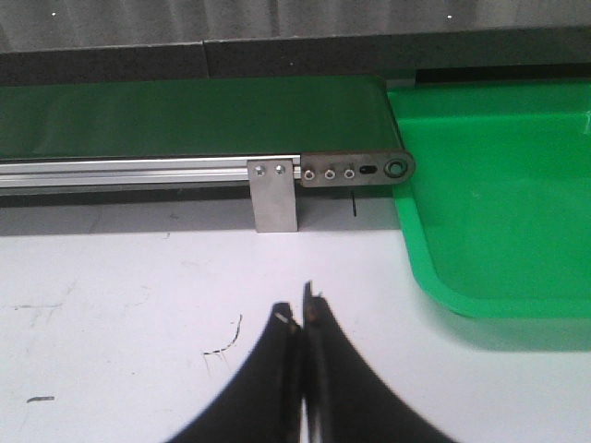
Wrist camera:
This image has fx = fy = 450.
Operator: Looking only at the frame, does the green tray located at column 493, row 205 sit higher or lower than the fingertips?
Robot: higher
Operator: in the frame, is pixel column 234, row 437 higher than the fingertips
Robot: nope
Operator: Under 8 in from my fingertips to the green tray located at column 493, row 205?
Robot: nope
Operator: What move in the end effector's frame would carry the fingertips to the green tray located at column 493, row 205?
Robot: 6.3 in right, then 2.2 in down, then 10.1 in forward
